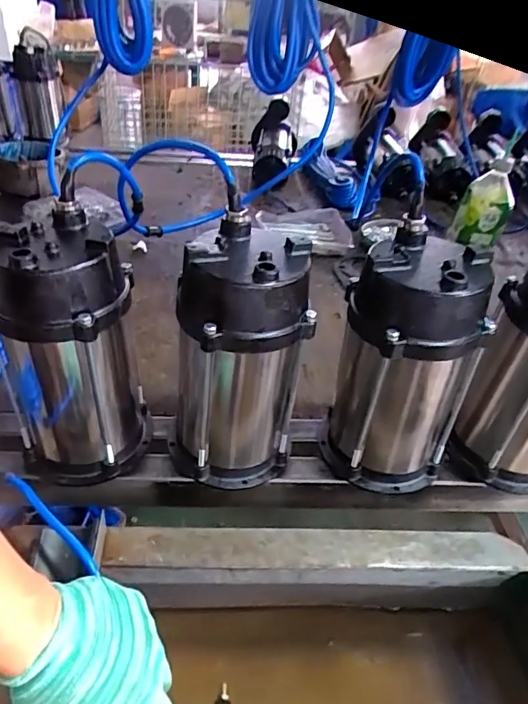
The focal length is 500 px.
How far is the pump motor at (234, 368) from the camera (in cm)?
50.4
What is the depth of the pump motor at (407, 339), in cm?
50.9
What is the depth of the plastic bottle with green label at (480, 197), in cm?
83.7
